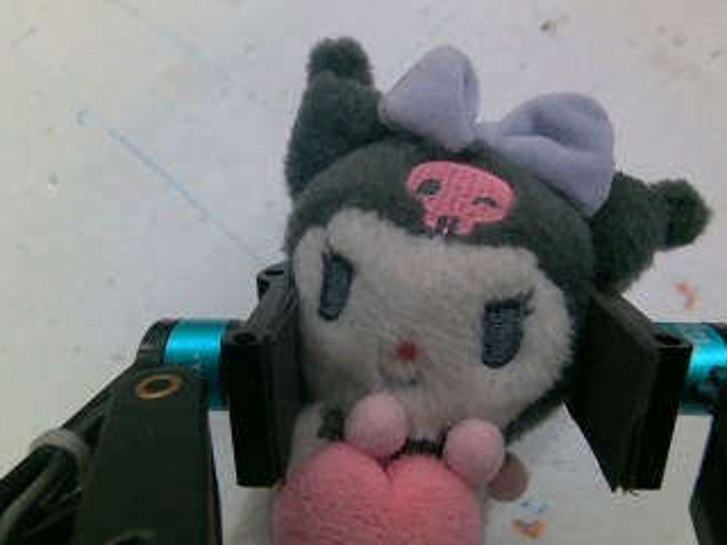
> What's the camera's distance to the spot at pixel (1, 273)? [centimetres]
19.5
> Say the depth of the plush @ (437, 307). [centimetres]
7.3
> How much extra depth does the spot at pixel (51, 130) have over the spot at pixel (366, 103)? [centimetres]
12.4
> checking depth order, the spot at pixel (164, 91) or the spot at pixel (655, 373) nearer the camera?
spot at pixel (655, 373)
> Distance, the plush @ (437, 307) to the spot at pixel (621, 137)? [centimetres]
15.8
